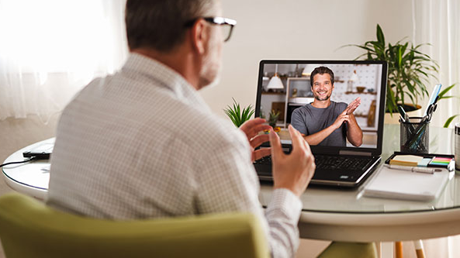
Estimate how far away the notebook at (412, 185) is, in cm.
117.2
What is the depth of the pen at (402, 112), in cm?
154.2
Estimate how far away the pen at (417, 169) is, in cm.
129.0
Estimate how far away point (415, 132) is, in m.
1.510
